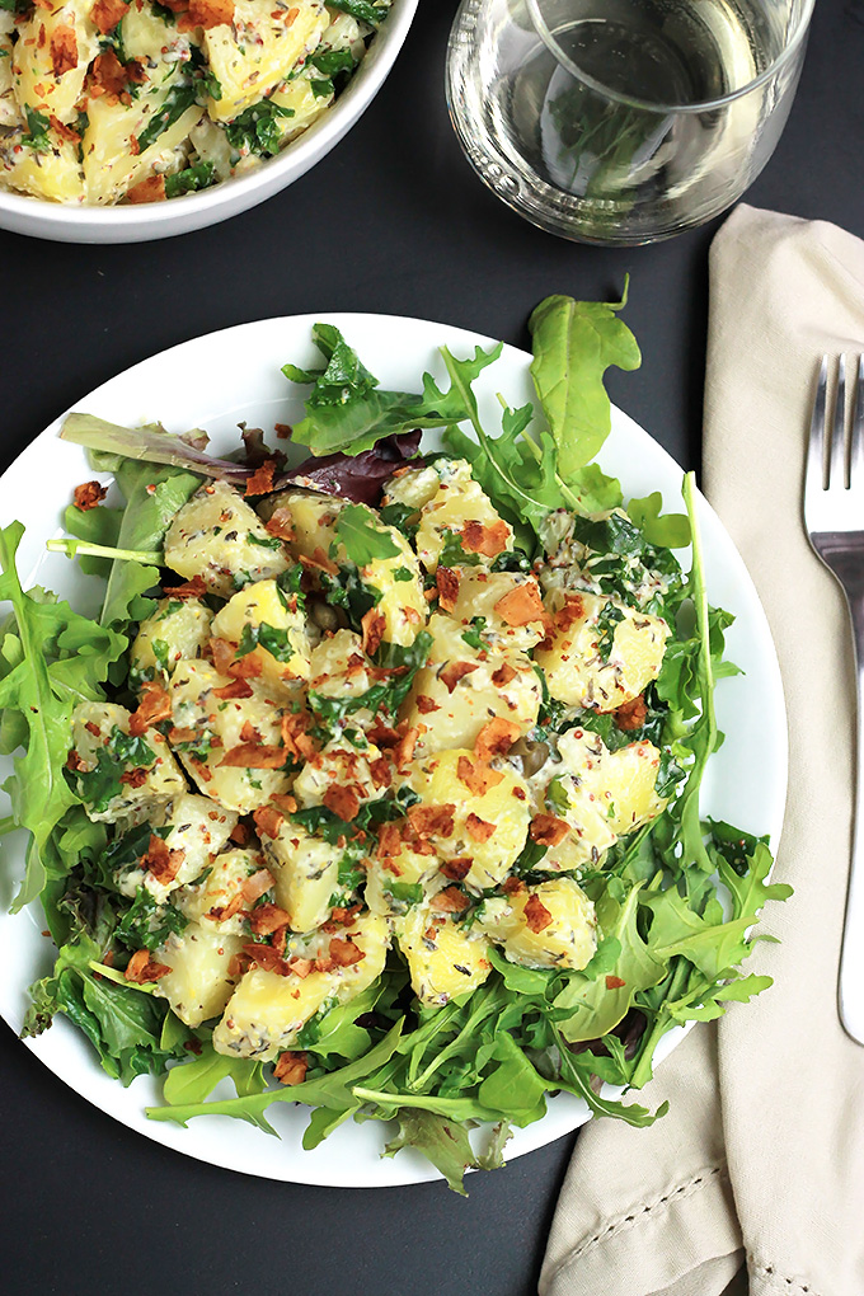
Question: What would a ruler say the fork tine located at (817, 437) is, lengthwise (cm)? Number only.
Answer: 4.3

Question: Tell me how long the diced potato chunk located at (296, 995) is, end to end. [cm] Number only.
Answer: 5.1

Question: Does the arugula leaf located at (360, 402) fit in 5.7 cm of space side to side?
Answer: Yes.

Question: What's the fork tine located at (817, 437)'s width (cm)? Number only.
Answer: 0.4

Question: Estimate depth: the fork tine located at (817, 437). [cm] Number only.
Answer: 53.1

